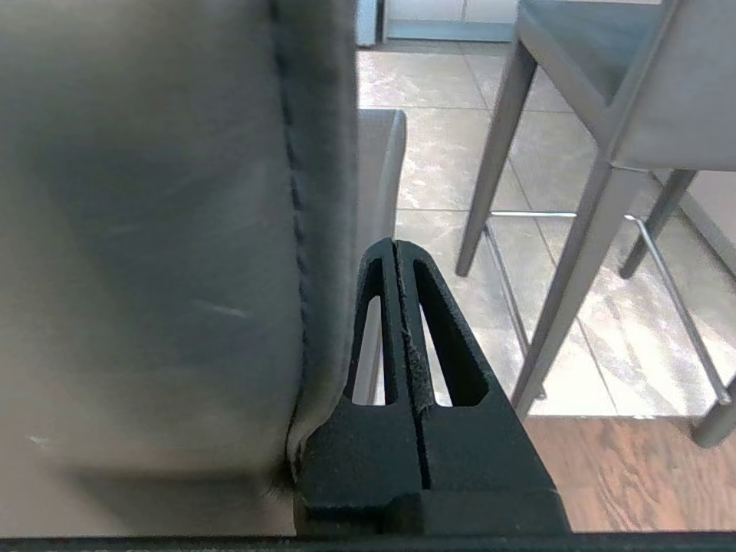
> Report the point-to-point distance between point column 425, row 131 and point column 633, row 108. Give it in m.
About 1.194 m apart.
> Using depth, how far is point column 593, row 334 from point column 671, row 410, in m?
0.201 m or so.
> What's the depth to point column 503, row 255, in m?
1.232 m.
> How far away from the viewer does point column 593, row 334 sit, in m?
Close to 1.073 m.
